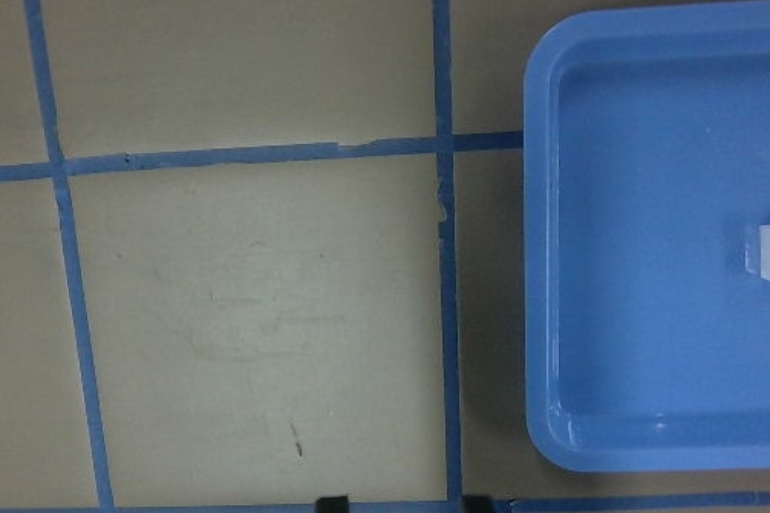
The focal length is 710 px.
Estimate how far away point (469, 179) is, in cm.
43.0
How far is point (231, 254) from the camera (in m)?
0.451
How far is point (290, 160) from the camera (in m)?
0.436
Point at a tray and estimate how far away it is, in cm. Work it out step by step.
Pixel: (678, 123)
Opposite edges: (679, 6), (679, 467)
Size in pixels = 467 - 6 = 461 px
True size ~ 26.5 cm
Depth = focal length * true size / size in pixels = 710 * 26.5 / 461 = 40.8 cm
